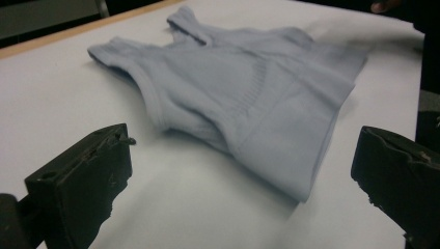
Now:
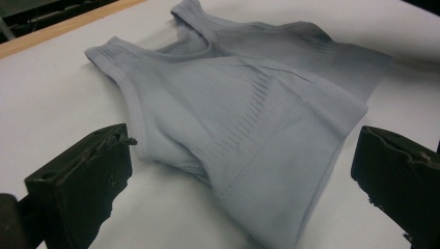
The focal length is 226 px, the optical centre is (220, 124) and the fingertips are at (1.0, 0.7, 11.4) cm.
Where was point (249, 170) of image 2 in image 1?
[260, 130]
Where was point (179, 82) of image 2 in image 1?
[185, 65]
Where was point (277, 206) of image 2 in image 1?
[289, 158]
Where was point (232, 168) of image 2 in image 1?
[245, 128]
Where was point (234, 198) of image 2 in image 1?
[249, 151]
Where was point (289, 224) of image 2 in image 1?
[301, 174]
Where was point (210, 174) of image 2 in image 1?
[225, 133]
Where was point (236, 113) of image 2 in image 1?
[241, 87]
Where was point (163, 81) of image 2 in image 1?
[170, 65]
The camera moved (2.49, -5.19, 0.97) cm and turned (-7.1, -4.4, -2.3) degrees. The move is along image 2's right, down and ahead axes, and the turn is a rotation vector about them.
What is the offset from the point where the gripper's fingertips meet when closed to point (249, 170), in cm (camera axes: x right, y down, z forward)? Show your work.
Same point in image 1: (260, 130)
Lens distortion: small
Corrected for the turn = (260, 130) rotated by (7.1, 4.4, 2.3) degrees = (279, 104)
Disparity in y = 104 − 170 = -66 px
Pixels from centre = 104 − 124 = -20 px
Depth = (focal length × move down − pixels from centre × move ahead) ÷ disparity = (226 × (-5.19) − (-20) × 0.97) ÷ (-66) = (-1172.94 − (-19.4)) ÷ (-66) = -1153.54 ÷ (-66) = 17.5 cm
Right of the camera = (x − centre x) × depth ÷ focal length = (249 − 220) × 17.5 ÷ 226 = 2.2 cm
Down from the camera = (y − centre y) × depth ÷ focal length = (170 − 124) × 17.5 ÷ 226 = 3.6 cm
Offset = (right, down, depth) − fingertips = (2.2, 3.6, 17.5) − (1.0, 0.7, 11.4) = (1.2, 2.9, 6.1) cm
Between the fingers? no
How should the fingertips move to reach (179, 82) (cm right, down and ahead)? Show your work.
Same point in image 1: (185, 65)
Lens distortion: small
Corrected for the turn = (185, 65) rotated by (7.1, 4.4, 2.3) degrees = (205, 34)
Disparity in y = 34 − 82 = -48 px
Pixels from centre = 34 − 124 = -90 px
Depth = (focal length × move down − pixels from centre × move ahead) ÷ disparity = (226 × (-5.19) − (-90) × 0.97) ÷ (-48) = (-1172.94 − (-87.3)) ÷ (-48) = -1085.64 ÷ (-48) = 22.6 cm
Right of the camera = (x − centre x) × depth ÷ focal length = (179 − 220) × 22.6 ÷ 226 = -4.1 cm
Down from the camera = (y − centre y) × depth ÷ focal length = (82 − 124) × 22.6 ÷ 226 = -4.2 cm
Offset = (right, down, depth) − fingertips = (-4.1, -4.2, 22.6) − (1.0, 0.7, 11.4) = (-5.1, -4.9, 11.2) cm
Between the fingers? no
